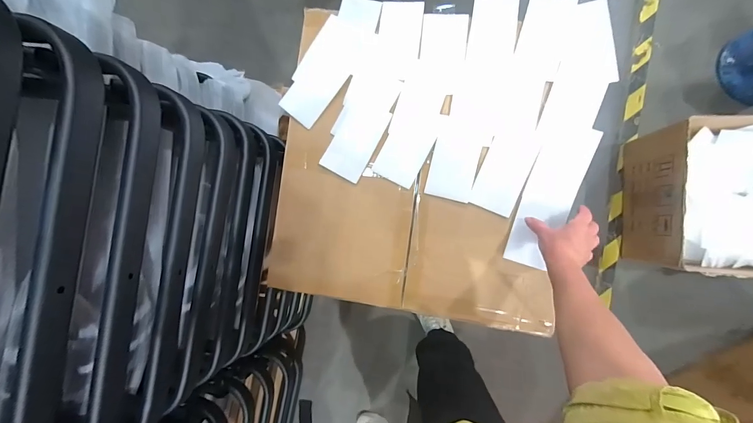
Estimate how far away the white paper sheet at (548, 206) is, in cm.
57.2
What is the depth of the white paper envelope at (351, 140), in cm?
62.3
